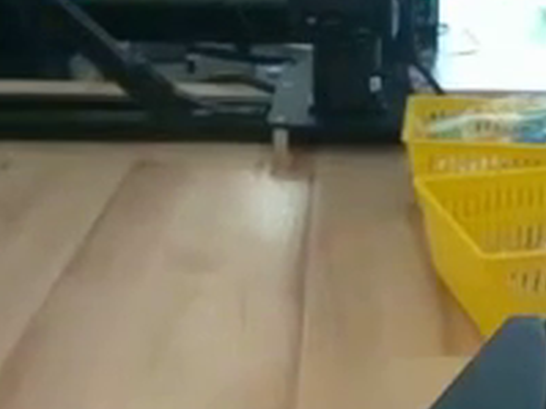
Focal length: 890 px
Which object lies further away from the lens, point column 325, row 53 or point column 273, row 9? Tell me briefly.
Point column 273, row 9 is further.
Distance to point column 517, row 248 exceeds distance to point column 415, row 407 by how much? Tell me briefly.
Close to 12.7 centimetres.
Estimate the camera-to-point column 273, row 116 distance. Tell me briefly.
Looks like 74.4 centimetres.
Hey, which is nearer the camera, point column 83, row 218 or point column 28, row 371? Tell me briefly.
Point column 28, row 371 is closer to the camera.
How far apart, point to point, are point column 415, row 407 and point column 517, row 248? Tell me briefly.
I get 16.6 centimetres.
